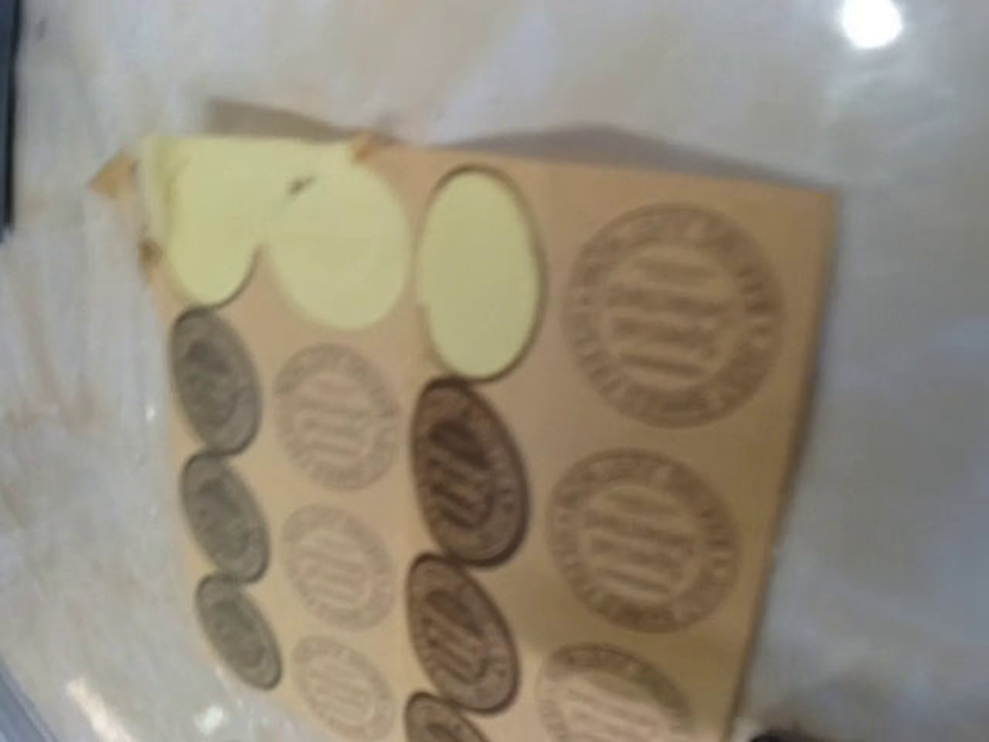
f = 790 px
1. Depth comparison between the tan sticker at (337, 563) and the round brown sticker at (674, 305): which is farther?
tan sticker
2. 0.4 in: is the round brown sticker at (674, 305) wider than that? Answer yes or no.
Yes
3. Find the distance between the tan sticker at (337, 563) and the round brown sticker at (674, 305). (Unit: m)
0.082
